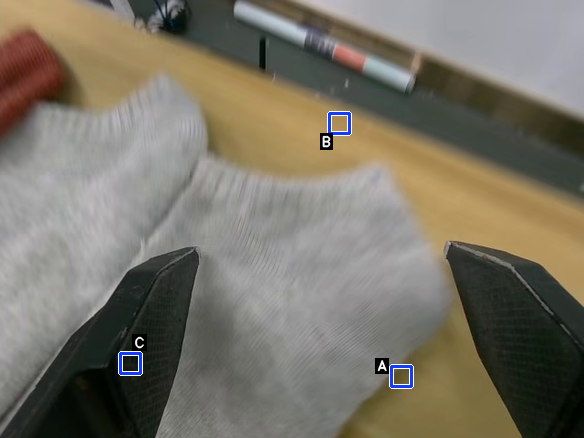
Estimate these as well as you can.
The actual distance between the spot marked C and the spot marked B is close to 0.119 m.
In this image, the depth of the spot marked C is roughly 0.060 m.
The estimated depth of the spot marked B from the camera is 0.149 m.
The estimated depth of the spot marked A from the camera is 0.101 m.
